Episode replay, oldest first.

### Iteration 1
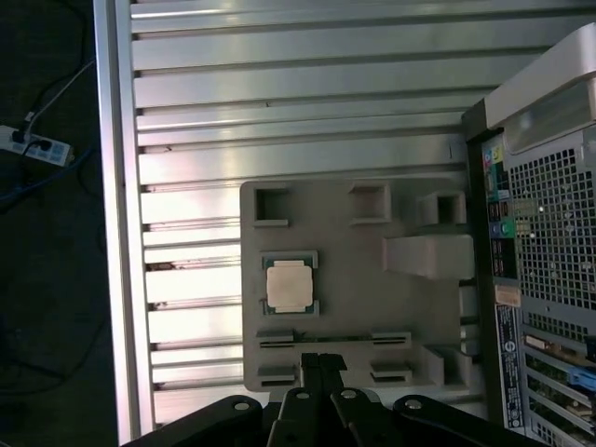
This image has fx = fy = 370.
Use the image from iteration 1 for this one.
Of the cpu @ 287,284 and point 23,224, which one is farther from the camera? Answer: point 23,224
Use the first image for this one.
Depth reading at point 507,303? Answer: 338 millimeters

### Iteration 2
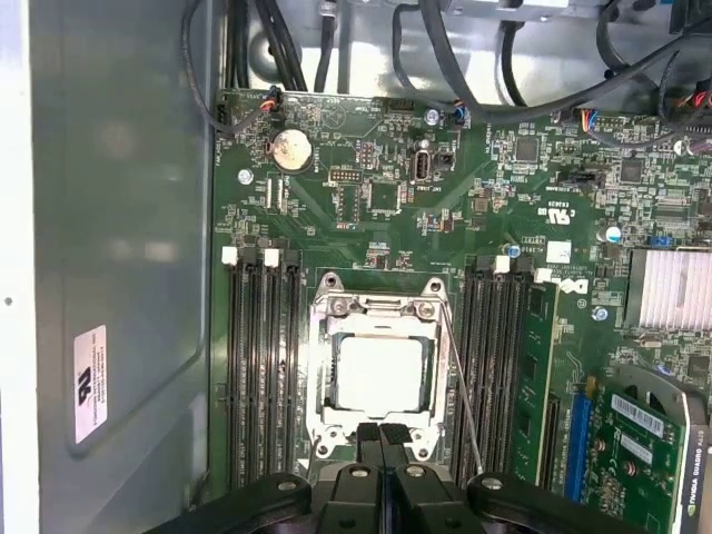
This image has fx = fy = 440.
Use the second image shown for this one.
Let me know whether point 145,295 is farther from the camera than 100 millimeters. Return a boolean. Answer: true
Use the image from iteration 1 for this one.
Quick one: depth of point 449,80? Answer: 383 millimeters
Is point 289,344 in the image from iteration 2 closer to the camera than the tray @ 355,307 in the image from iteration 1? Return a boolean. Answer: true
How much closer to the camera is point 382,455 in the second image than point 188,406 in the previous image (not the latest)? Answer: 236 millimeters
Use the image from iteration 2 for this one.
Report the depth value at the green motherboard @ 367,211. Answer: 234 millimeters
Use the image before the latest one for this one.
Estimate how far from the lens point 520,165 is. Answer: 308 millimeters
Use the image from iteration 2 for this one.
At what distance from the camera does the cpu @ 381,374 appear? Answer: 235 millimeters
